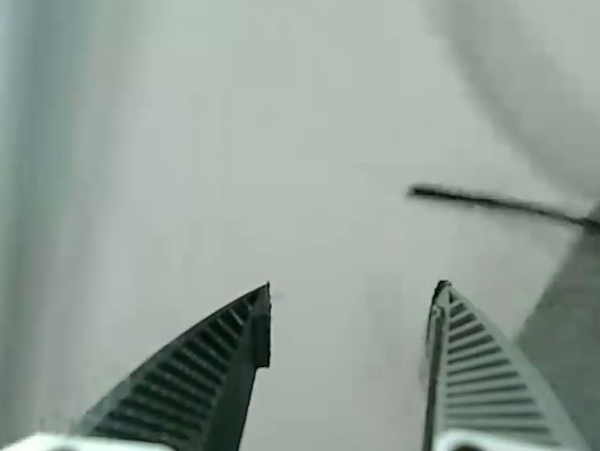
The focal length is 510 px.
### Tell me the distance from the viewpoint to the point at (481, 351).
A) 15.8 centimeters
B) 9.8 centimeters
B)

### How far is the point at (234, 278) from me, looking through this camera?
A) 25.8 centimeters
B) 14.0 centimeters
A)

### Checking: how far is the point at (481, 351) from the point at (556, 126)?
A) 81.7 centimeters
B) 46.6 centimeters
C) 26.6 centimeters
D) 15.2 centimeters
D)

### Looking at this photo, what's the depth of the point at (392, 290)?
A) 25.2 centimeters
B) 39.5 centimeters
A)

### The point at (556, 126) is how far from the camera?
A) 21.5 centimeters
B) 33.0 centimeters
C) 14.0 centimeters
A)

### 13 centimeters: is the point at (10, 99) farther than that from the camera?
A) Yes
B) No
A)

